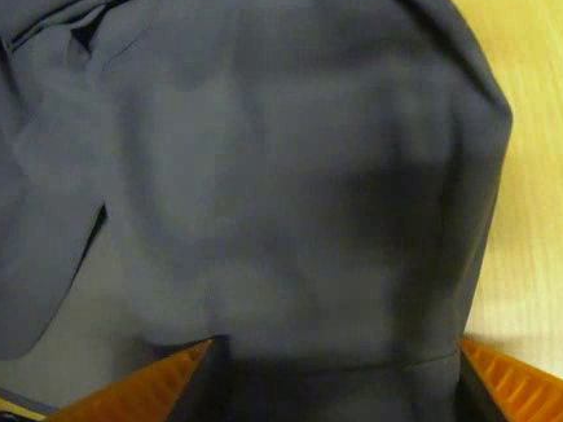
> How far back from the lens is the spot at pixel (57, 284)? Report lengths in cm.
18.8
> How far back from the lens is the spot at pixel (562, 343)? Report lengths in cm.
12.5
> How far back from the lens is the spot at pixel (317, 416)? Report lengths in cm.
13.9
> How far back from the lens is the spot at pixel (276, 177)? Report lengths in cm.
17.1
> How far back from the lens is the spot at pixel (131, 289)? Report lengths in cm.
17.2
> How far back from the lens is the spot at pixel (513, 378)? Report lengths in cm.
10.4
